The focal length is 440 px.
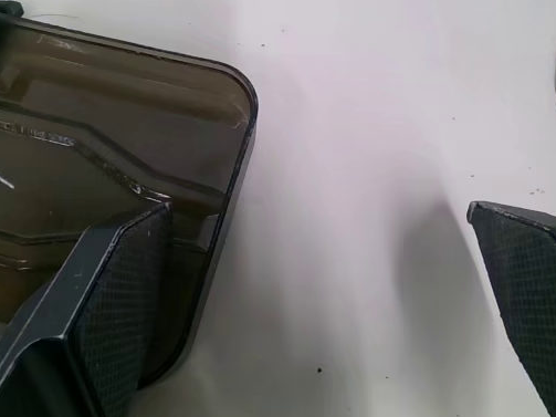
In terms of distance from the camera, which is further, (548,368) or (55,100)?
(55,100)

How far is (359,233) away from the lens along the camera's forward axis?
0.112 m

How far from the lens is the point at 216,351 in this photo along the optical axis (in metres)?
0.100

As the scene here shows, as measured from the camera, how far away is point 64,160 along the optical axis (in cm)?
10.0

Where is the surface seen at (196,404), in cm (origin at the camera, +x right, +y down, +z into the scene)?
(-1.8, 4.3, 9.5)

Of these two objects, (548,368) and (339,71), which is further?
(339,71)

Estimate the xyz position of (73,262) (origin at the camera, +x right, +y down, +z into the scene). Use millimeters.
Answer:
(-32, 8, 66)

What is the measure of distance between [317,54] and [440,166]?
1.86 inches

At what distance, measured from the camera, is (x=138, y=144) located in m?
0.103

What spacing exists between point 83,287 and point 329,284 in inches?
2.44

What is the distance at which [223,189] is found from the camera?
114 millimetres

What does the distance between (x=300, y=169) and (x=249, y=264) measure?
29 millimetres

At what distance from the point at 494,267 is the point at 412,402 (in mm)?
35

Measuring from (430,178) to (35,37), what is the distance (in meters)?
0.114

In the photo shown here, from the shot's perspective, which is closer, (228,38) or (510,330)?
(510,330)

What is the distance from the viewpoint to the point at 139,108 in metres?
0.108

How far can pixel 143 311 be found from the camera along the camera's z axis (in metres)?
0.079

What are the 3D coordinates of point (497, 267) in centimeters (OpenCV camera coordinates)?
(4.6, 1.2, 9.3)

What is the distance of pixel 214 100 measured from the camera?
0.360 ft

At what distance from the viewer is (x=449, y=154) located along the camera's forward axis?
4.74 inches
